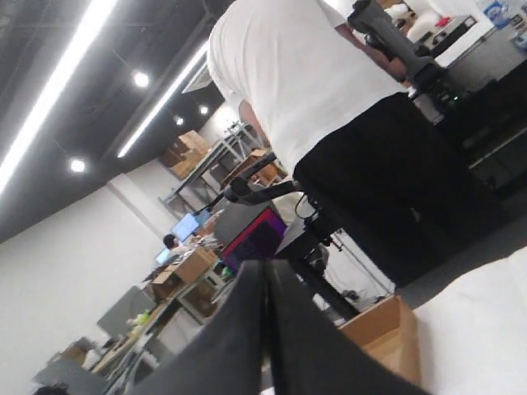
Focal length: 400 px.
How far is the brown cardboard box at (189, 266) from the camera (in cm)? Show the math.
Actual size ≈ 35.5 cm
Opposite edges: (179, 276), (208, 250)
Apparent size = √((208 - 179)² + (276 - 250)²) = 39 px
Depth = focal length × actual size / apparent size = 400 × 35.5 / 39 = 364.1 cm
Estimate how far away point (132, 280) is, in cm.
532.5
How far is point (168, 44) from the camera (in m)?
4.873
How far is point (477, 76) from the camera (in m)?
1.274
